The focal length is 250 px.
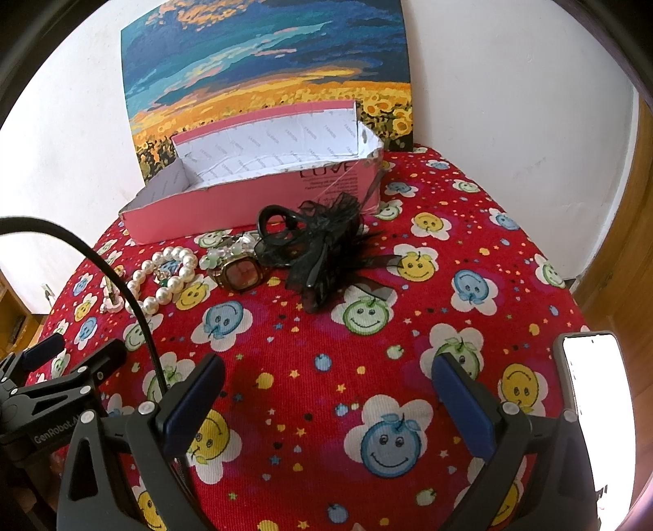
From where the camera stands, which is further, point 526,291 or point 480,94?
point 480,94

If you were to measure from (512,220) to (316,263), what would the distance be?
0.209m

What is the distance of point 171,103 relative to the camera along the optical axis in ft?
0.916

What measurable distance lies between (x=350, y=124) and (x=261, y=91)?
0.154 meters

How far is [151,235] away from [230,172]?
0.557 feet

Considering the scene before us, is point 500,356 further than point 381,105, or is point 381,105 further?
point 381,105

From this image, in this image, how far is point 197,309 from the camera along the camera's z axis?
15.5 centimetres

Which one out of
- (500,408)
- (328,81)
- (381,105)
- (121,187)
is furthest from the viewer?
(121,187)

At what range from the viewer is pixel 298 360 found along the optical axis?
0.124 meters

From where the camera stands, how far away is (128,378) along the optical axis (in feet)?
0.387

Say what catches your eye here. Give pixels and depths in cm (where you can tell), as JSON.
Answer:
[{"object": "phone", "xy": [592, 388]}, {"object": "brown watch", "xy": [243, 274], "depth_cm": 16.1}, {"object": "black cable", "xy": [123, 286]}]

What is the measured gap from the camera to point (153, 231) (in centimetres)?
21.7

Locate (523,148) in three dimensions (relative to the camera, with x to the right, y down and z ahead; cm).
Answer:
(42.4, -29.0, 35.7)

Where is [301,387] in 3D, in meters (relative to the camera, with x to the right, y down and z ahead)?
(-0.012, 0.050, 0.113)

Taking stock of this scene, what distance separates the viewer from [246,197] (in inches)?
7.68

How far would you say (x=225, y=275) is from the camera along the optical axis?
0.513 ft

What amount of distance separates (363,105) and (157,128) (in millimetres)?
355

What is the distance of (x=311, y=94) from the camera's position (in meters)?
0.297
